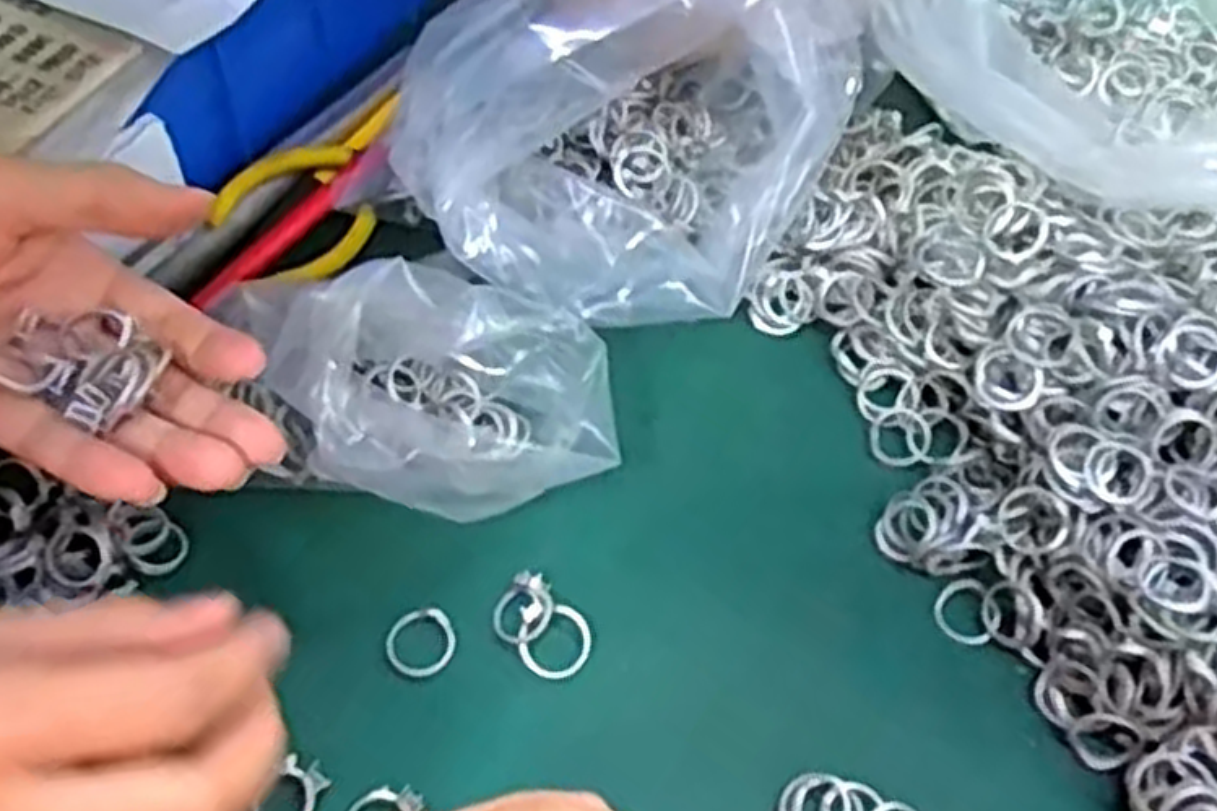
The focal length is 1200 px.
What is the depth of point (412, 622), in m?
0.38
